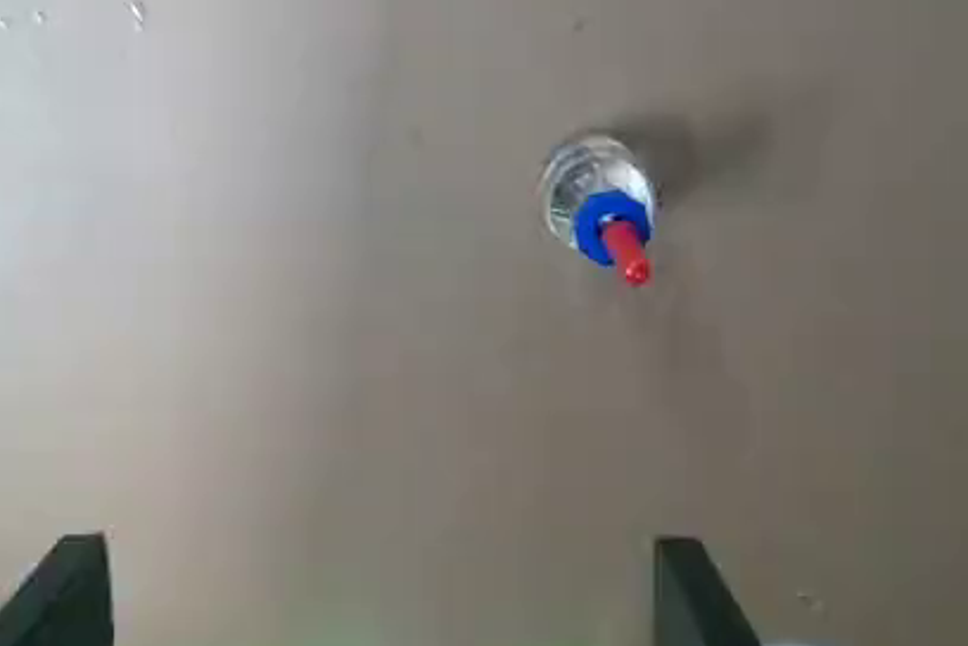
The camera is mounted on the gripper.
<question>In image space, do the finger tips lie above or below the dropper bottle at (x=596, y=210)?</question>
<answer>In the 2D image, the finger tips are below the dropper bottle at (x=596, y=210).</answer>
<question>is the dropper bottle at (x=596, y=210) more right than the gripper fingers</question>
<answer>yes</answer>
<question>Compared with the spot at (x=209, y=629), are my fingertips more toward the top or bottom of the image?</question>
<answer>The fingertips are nearer the top of the image than the spot at (x=209, y=629).</answer>
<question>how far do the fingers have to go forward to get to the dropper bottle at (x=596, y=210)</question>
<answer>Close to 0.281 m.</answer>
